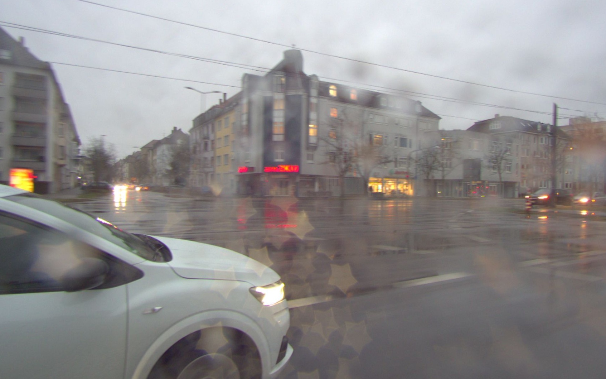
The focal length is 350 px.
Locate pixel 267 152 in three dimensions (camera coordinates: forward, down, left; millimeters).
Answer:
(47882, -4922, 4905)

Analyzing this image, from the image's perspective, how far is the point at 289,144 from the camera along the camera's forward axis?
47056 millimetres

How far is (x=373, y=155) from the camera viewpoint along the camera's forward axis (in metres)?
57.3

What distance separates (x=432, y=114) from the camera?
63.5m

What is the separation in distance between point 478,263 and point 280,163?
2813cm

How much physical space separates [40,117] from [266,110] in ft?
86.9

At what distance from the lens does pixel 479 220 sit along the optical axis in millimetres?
25538

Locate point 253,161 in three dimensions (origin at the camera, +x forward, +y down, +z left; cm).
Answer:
(4776, -365, 673)

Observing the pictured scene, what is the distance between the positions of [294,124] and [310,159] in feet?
18.0

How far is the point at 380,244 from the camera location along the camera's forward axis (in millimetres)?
8864

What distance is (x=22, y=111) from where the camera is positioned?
38429 millimetres

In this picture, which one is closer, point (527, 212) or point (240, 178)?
point (527, 212)

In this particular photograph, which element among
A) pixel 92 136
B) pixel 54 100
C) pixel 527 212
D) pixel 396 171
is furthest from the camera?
pixel 396 171

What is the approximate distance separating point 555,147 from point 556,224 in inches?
1678

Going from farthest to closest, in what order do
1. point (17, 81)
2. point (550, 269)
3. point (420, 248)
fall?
1. point (17, 81)
2. point (420, 248)
3. point (550, 269)

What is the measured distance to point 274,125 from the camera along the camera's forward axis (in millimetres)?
47362

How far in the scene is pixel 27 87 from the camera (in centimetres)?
3858

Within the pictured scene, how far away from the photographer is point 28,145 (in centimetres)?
3999

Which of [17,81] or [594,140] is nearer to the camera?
[594,140]

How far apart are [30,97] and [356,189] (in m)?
44.1

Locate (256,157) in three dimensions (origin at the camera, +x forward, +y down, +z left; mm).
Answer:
(47299, -4204, 6338)

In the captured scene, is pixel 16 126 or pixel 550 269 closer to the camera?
pixel 550 269

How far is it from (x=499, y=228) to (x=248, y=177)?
40650mm
